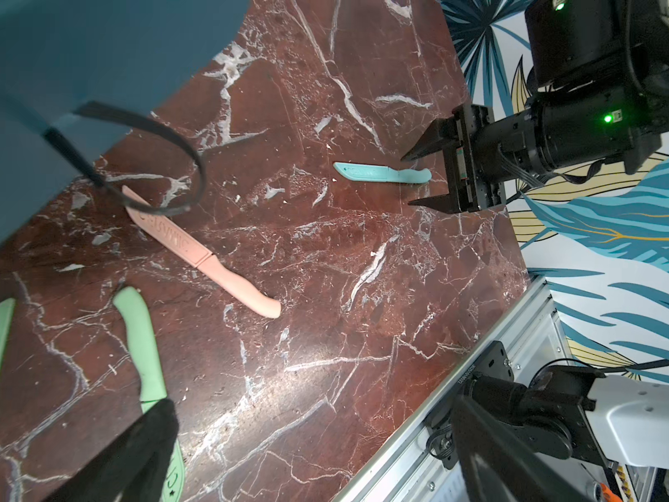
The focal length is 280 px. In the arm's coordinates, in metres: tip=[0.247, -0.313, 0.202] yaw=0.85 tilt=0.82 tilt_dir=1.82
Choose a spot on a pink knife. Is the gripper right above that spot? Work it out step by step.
Pink knife: at (208, 260)
Going straight down, the gripper lands at: (205, 343)
Offset right in the picture ≈ -0.004 m
Offset up in the picture ≈ 0.070 m
Picture right, in the arm's axes = (cos(yaw), sin(yaw)) = (cos(0.85), sin(0.85)) = (0.660, 0.751)
Picture up, in the arm's axes = (-sin(yaw), cos(yaw)) = (-0.751, 0.660)
Move = offset right * picture right + offset up * picture up = -0.004 * (0.660, 0.751) + 0.070 * (-0.751, 0.660) = (-0.055, 0.043) m
Goal = tip + move = (0.247, -0.313) + (-0.055, 0.043) = (0.192, -0.270) m
Length of the move = sqrt((-0.055)^2 + 0.043^2) = 0.070 m
Lined up (within 0.02 m)? 0.070 >= 0.02, so no
